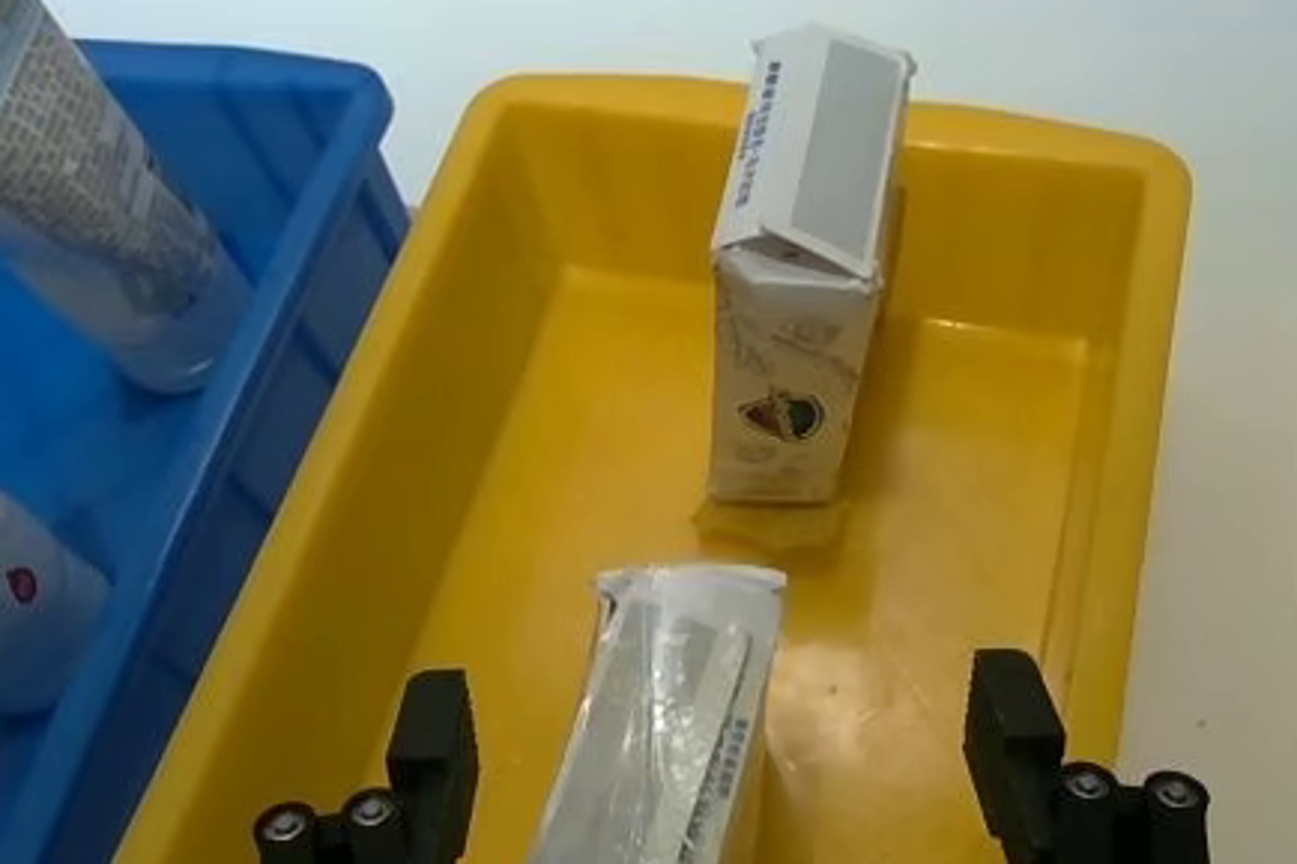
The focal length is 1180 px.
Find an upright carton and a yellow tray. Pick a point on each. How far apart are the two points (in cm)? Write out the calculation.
Upright carton: pixel (796, 309), depth ≈ 23.1 cm
Yellow tray: pixel (1119, 399), depth ≈ 24.3 cm
Difference in the image plane ≈ 7.0 cm
Depth difference = 24.3 - 23.1 = 1.2 cm
Straight-line distance = √(difference in the image plane² + depth difference²) = √(7.0² + 1.2²) = 7.1 cm
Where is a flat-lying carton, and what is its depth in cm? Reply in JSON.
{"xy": [647, 769], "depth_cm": 18.6}
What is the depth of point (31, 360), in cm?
37.9
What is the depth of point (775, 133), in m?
0.23
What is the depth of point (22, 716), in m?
0.32
